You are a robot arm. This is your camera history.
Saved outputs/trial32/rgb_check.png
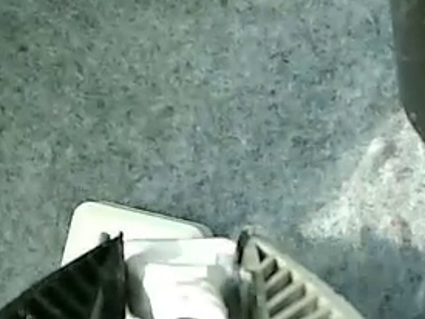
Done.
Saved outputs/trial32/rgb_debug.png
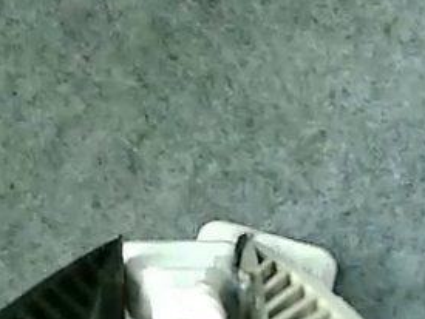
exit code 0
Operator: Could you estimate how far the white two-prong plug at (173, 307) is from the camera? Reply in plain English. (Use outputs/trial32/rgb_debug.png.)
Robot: Depth: 12.2 centimetres.
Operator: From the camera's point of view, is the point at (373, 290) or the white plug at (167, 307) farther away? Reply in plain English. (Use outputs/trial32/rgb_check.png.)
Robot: The point at (373, 290) is more distant.
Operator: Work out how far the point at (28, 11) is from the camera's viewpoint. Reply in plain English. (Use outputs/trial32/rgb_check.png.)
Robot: Its depth is about 17.2 centimetres.
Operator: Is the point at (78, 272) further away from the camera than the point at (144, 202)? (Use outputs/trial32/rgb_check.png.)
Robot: Nope
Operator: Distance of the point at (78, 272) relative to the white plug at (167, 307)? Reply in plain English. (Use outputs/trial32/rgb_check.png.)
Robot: That's roughly 1.7 centimetres.
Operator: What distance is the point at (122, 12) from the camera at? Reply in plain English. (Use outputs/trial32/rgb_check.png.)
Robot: Looks like 16.9 centimetres.
